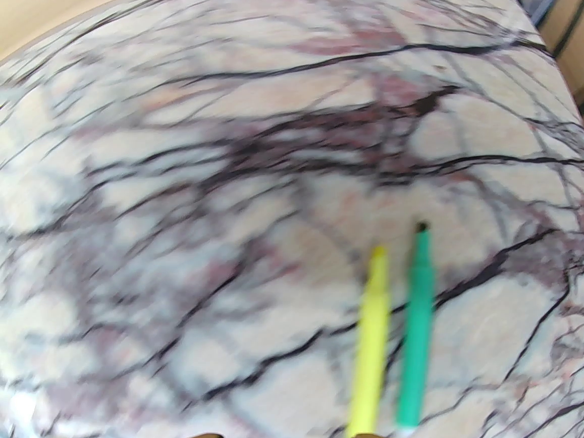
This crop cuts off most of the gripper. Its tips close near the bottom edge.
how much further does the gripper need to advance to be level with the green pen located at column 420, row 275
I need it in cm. 9.3
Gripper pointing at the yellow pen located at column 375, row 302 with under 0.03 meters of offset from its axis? nope
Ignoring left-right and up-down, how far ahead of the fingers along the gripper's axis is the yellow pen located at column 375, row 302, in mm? 85
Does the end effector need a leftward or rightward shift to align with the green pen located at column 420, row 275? right
